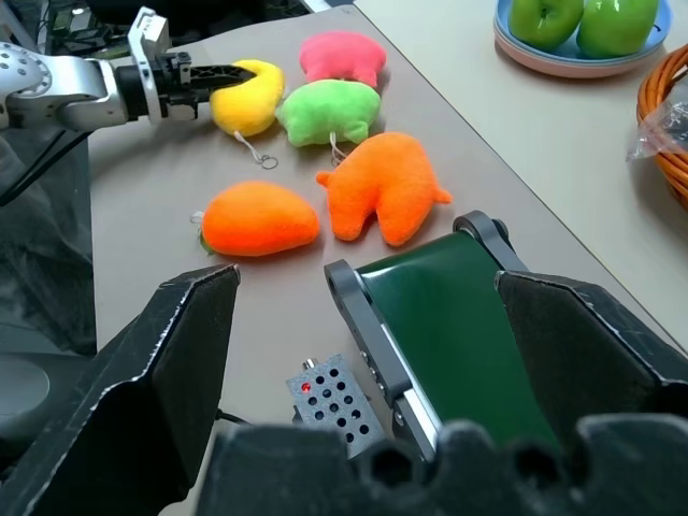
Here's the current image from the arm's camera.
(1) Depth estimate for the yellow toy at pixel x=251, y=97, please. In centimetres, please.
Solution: ~44.1 centimetres.
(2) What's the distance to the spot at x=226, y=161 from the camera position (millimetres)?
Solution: ~430 millimetres.
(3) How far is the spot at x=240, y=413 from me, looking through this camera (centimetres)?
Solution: ~28.0 centimetres.
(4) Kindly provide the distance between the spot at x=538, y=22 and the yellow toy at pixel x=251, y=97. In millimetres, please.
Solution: ~317 millimetres.
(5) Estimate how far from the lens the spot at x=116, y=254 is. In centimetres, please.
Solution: ~36.7 centimetres.
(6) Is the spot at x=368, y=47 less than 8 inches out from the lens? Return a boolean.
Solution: False
